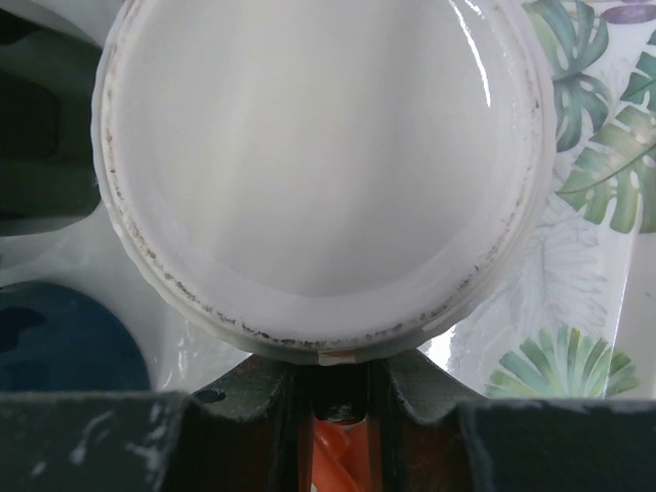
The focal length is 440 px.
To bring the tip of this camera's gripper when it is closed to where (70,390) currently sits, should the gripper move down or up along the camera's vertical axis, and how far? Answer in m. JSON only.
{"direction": "down", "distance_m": 0.026}

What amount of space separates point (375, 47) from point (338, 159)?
0.78 inches

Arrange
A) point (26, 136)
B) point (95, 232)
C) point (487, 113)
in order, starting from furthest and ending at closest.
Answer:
point (95, 232), point (26, 136), point (487, 113)

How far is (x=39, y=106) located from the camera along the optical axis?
13.3 cm

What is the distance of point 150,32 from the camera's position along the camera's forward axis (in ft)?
0.248

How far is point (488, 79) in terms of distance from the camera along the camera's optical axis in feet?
0.239

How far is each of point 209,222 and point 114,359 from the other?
12.2cm

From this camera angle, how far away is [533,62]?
7.3 cm

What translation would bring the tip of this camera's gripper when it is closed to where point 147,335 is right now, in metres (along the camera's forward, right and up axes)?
(0.038, -0.079, -0.016)

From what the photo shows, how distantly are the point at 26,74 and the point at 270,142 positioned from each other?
0.311 ft

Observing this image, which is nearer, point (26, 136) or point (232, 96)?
point (232, 96)

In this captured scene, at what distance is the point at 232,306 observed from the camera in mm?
78

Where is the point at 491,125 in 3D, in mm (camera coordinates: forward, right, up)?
(73, 28, 20)

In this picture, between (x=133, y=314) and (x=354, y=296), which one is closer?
(x=354, y=296)

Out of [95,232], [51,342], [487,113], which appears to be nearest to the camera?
[487,113]

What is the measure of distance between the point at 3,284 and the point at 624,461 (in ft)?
0.734

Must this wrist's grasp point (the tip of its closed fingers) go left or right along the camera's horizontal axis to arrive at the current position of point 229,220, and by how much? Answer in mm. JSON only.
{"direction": "left", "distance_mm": 22}

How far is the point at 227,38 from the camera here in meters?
0.076

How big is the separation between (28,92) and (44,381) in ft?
0.286

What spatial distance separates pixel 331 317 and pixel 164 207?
1.36 inches

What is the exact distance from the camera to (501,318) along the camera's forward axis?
0.175 metres

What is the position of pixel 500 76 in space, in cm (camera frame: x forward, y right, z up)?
(7.3, 2.9, 2.8)

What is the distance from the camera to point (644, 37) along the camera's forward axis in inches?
6.18

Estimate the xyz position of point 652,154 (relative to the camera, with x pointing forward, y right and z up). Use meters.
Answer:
(0.161, 0.124, 0.035)

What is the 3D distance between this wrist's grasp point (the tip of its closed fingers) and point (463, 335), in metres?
0.059

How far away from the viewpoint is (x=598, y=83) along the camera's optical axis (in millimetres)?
160
